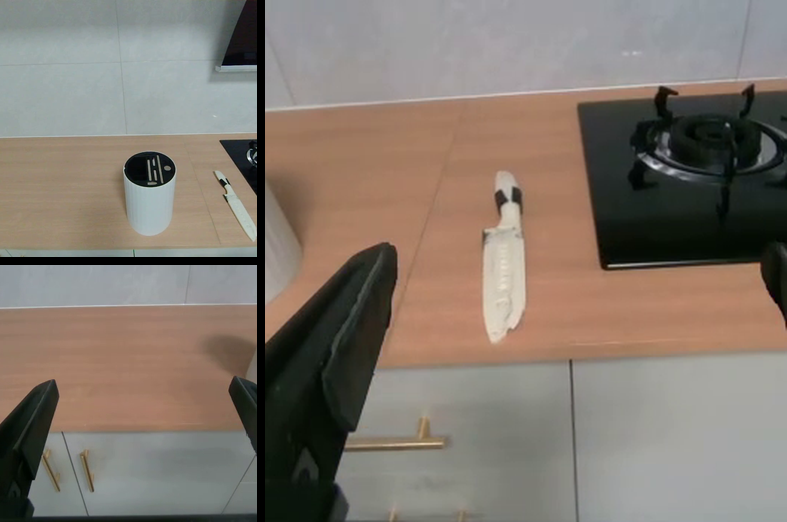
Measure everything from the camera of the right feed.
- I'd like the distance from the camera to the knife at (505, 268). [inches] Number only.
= 17.3
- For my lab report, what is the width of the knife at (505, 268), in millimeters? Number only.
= 39
